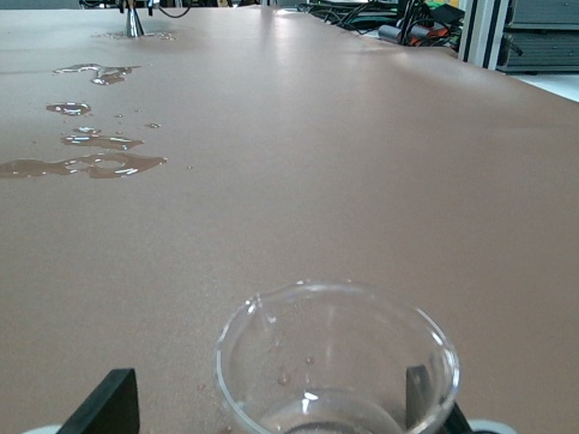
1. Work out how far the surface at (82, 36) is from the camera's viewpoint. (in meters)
approx. 0.931m
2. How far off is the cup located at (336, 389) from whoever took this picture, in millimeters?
approx. 172mm
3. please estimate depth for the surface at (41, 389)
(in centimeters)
approx. 16.5cm
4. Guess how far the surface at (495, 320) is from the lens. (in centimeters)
approx. 19.5cm
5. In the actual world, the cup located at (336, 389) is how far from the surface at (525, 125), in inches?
approx. 14.5in
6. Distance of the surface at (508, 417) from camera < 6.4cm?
no
